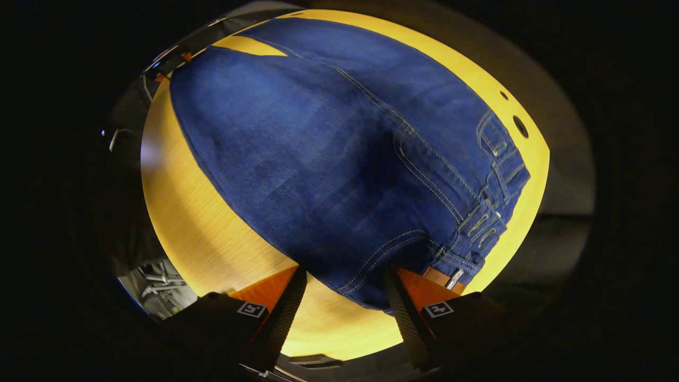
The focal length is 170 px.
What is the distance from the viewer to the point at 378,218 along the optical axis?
13.6cm

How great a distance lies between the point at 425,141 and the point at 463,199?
0.252 ft

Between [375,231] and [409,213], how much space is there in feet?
0.116

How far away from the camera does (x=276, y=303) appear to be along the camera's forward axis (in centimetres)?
7.2

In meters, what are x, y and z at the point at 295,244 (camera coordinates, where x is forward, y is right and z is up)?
(0.130, -0.037, -0.046)

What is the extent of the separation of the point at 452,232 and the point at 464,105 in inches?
7.30

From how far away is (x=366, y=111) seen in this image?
0.482ft

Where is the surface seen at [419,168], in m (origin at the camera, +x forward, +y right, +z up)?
(0.142, 0.073, 0.028)

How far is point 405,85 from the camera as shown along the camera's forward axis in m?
0.151

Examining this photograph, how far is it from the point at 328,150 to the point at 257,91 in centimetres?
11.9

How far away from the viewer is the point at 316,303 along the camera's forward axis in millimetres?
136

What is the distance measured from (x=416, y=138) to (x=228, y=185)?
0.603 feet

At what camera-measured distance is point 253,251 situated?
136 mm

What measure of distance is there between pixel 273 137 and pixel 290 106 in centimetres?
4.1

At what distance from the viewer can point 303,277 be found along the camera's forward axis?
12.5cm

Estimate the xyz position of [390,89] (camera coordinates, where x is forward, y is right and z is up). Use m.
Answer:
(0.150, 0.056, 0.135)

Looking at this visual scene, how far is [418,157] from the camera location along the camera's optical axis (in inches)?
5.62

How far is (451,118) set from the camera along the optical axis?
0.488 ft
